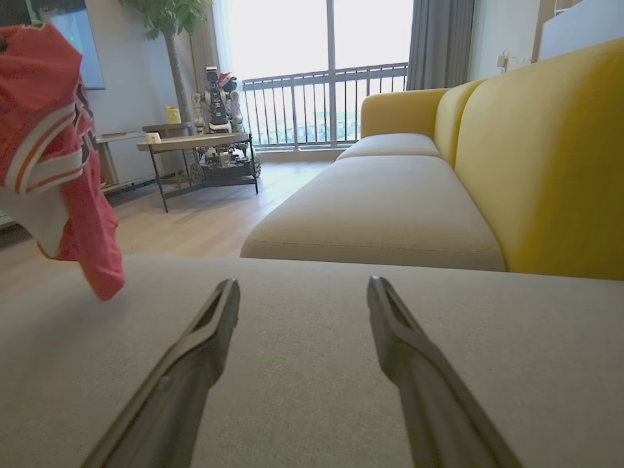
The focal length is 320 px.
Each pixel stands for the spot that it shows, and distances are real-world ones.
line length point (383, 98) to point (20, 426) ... 9ft
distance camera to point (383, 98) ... 8ft
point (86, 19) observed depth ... 8ft
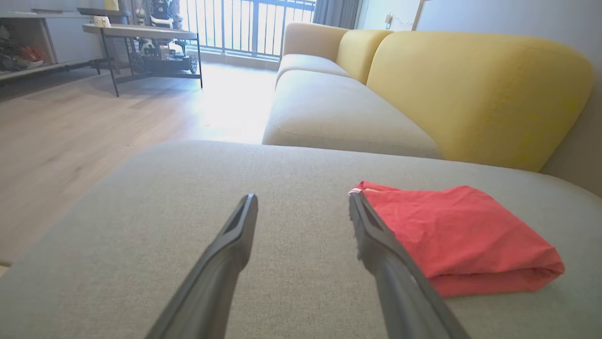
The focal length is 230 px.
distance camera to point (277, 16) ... 10ft
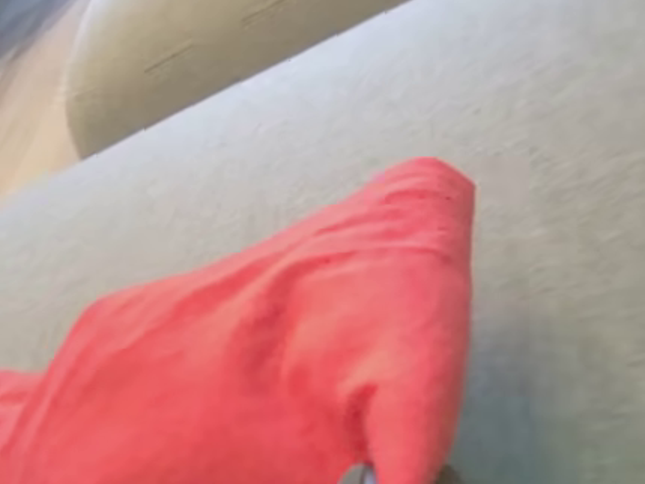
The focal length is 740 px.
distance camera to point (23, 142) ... 5ft
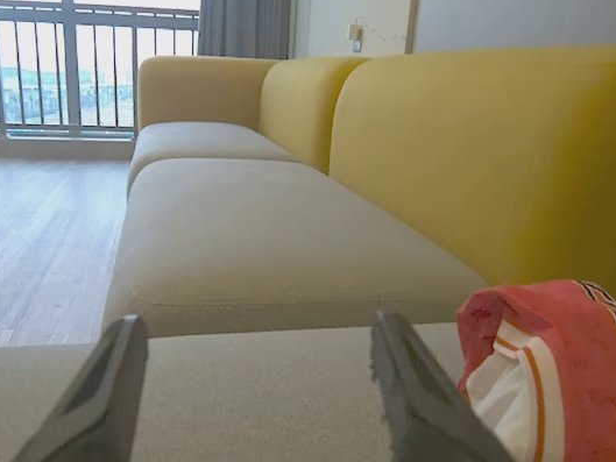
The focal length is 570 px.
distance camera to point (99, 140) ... 12ft
